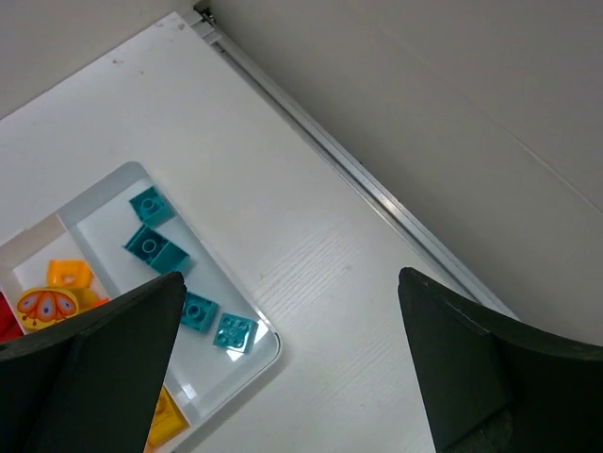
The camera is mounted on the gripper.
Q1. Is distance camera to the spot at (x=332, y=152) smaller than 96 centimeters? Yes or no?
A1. yes

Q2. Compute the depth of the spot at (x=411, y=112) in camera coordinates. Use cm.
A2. 35.2 centimeters from the camera.

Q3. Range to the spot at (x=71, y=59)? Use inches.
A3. 18.6 inches from the camera.

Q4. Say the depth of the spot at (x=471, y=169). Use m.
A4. Roughly 0.335 meters.

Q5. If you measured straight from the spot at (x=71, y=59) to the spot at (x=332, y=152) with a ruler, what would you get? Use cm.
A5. The distance is about 35.7 centimeters.

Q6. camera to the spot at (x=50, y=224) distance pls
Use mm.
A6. Close to 418 millimeters.

